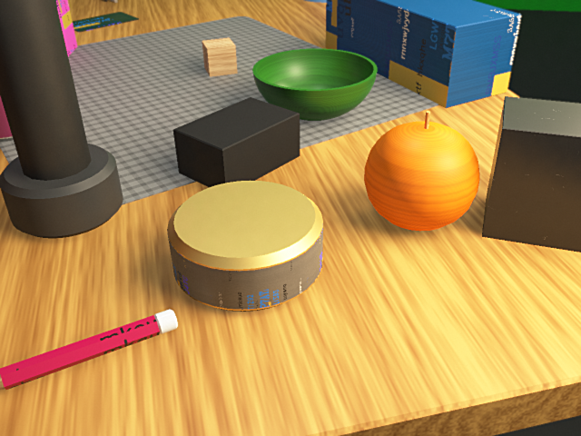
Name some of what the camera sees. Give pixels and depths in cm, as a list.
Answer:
- bowl (315, 75): 55.9 cm

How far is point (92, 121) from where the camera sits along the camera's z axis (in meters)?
0.52

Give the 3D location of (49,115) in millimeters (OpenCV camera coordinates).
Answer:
(-138, -58, 344)

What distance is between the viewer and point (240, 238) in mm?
310

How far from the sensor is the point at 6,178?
0.37 meters

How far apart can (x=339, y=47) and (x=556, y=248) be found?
377mm

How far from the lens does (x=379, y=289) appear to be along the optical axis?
12.92 inches

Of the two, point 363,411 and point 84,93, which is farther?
point 84,93

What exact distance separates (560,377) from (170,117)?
37.6cm

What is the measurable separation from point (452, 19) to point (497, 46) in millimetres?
49

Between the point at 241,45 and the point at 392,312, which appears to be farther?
the point at 241,45

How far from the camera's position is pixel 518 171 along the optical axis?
0.34 m

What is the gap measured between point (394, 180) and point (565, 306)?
0.365 ft

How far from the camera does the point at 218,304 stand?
0.31m

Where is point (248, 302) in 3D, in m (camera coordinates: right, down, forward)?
(-0.021, 0.043, 0.307)

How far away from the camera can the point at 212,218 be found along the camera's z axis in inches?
12.85

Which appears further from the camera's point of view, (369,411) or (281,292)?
(281,292)

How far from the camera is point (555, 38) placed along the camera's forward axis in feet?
9.76
